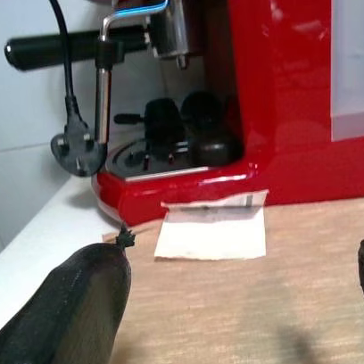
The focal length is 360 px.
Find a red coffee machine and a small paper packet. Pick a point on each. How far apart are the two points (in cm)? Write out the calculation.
Red coffee machine: pixel (283, 97), depth ≈ 26.9 cm
Small paper packet: pixel (212, 236), depth ≈ 26.3 cm
Offset in the image plane ≈ 11.7 cm
Depth offset = 26.9 − 26.3 = 0.6 cm
Total distance = √(offset in the image plane² + depth offset²) = √(11.7² + 0.6²) = 11.7 cm
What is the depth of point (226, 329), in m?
0.18
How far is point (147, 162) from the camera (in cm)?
34.9
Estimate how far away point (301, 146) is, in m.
0.28
